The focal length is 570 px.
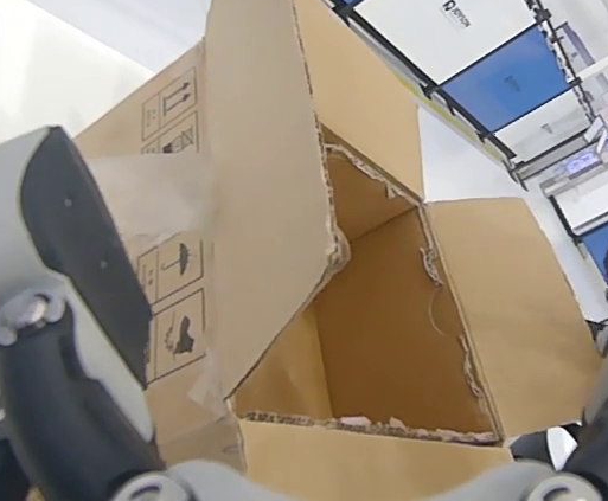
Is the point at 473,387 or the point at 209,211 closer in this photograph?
the point at 209,211

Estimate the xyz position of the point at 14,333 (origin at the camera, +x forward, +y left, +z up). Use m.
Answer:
(0.087, 0.041, -0.011)

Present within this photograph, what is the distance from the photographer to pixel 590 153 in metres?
5.99

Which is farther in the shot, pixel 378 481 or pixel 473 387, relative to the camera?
pixel 473 387

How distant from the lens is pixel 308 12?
453 mm

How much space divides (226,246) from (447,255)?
13.99 inches

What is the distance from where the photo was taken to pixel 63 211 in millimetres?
102

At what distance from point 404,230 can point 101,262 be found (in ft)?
1.62

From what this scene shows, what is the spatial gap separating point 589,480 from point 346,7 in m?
3.42

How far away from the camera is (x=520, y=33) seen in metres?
3.79

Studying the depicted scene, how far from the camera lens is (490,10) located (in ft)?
11.39

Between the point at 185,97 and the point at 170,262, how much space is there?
3.99 inches

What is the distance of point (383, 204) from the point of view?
22.32 inches

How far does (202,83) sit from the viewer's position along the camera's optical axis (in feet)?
1.04

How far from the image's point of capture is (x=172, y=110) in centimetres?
33.1

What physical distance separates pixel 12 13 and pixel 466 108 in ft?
14.90

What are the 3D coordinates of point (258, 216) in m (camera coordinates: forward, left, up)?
(0.217, 0.016, 0.013)

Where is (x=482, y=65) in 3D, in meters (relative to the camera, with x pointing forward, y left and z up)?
(4.056, -1.364, 1.392)

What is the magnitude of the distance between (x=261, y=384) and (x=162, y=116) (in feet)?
0.85

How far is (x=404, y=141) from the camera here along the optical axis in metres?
0.56
